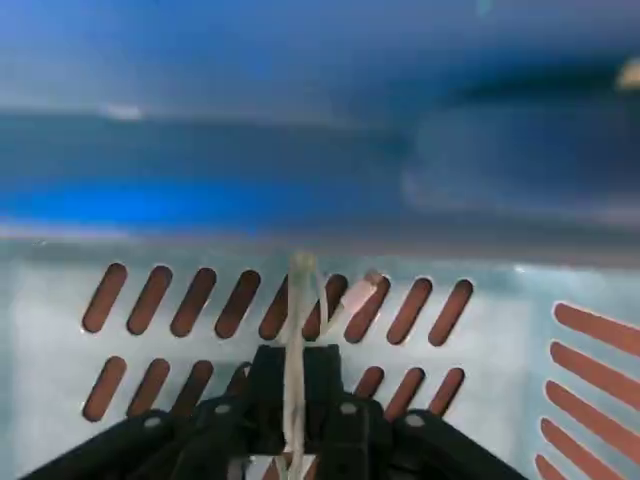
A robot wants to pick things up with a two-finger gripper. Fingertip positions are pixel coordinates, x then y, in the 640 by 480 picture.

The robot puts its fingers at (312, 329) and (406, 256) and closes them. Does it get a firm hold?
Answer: No

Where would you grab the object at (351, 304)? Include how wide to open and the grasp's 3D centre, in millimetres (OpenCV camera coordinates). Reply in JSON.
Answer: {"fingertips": [[303, 312], [412, 270]], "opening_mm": 59, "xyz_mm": [18, 24, 194]}

